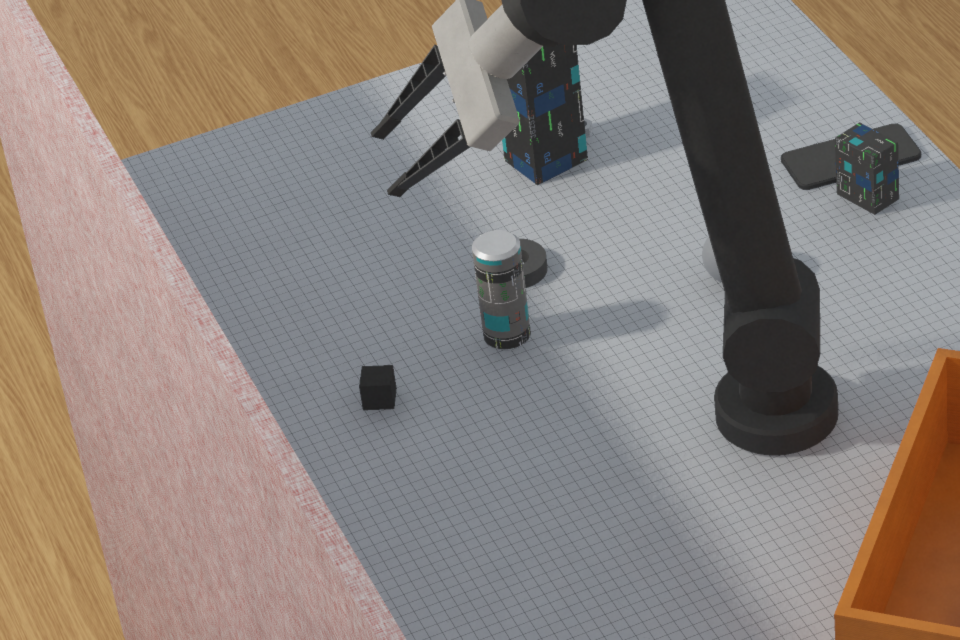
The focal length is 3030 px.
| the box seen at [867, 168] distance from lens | 3.4 metres |
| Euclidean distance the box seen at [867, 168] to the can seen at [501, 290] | 0.5 metres |
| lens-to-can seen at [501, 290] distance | 3.3 metres |
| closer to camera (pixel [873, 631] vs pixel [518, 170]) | pixel [873, 631] |
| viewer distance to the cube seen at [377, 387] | 3.3 metres |
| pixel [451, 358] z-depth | 3.4 metres |
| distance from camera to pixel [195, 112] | 5.2 metres |
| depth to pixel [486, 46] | 2.9 metres |
